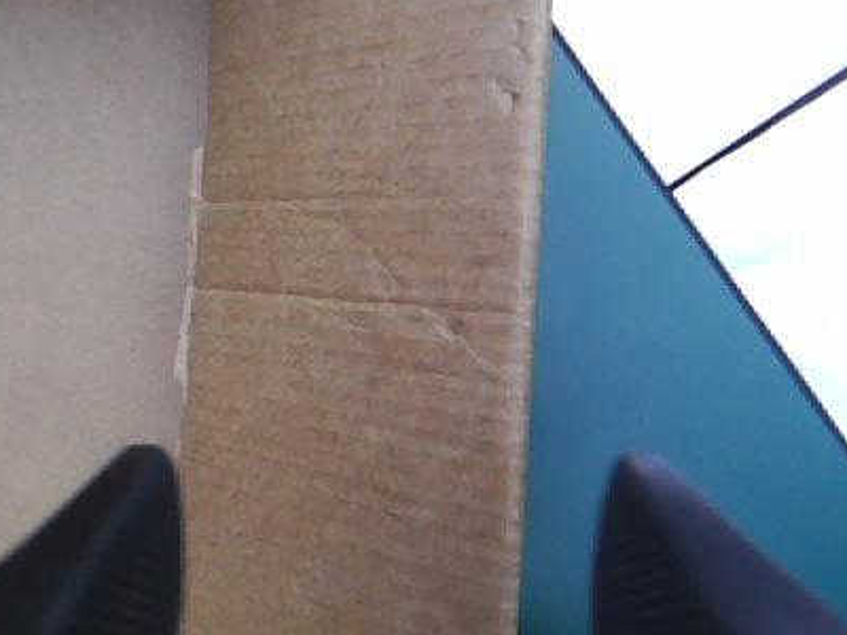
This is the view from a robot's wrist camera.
<question>Fingertips: closer than 300 millimetres to the box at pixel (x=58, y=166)? Reply YES or NO.</question>
<answer>YES</answer>
